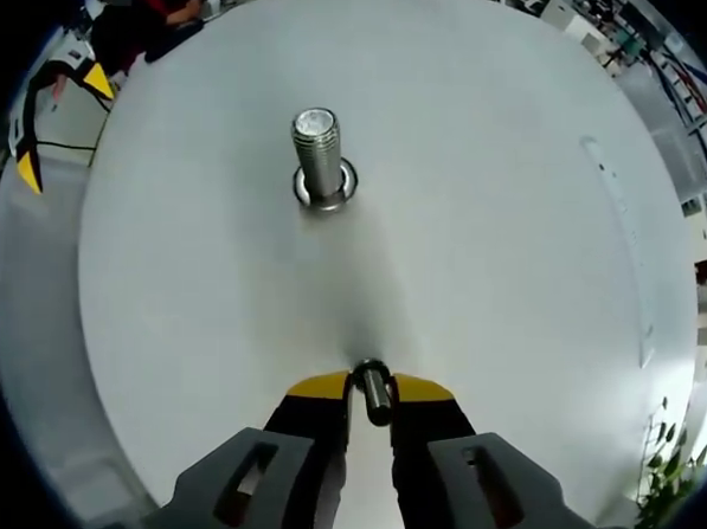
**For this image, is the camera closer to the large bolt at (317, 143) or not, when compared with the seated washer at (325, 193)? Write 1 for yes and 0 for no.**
1

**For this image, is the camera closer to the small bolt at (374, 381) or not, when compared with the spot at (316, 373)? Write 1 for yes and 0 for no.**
1

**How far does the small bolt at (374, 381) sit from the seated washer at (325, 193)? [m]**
Straight line: 0.10 m.

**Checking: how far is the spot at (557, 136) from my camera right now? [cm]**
The camera is 17 cm from the spot at (557, 136).

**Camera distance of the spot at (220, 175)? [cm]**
It's 16 cm away.

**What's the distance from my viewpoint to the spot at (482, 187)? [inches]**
Its depth is about 6 in.

